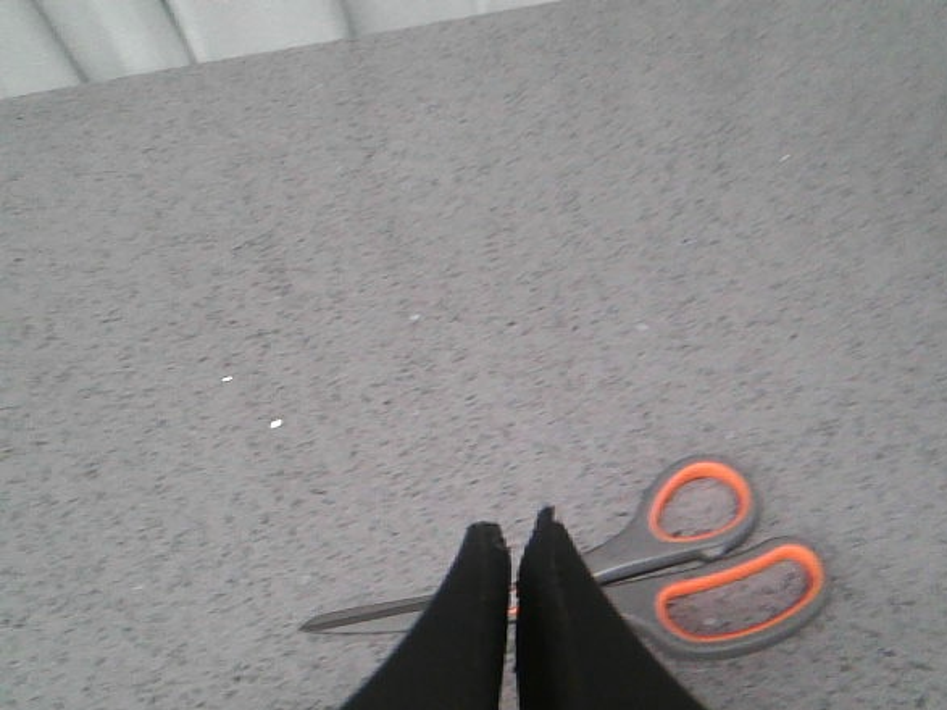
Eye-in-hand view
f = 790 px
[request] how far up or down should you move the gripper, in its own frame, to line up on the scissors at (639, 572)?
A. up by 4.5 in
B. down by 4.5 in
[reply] B. down by 4.5 in
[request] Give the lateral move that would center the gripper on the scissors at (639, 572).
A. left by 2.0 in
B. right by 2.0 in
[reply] B. right by 2.0 in
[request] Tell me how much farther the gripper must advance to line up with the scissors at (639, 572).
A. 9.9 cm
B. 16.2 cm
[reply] B. 16.2 cm
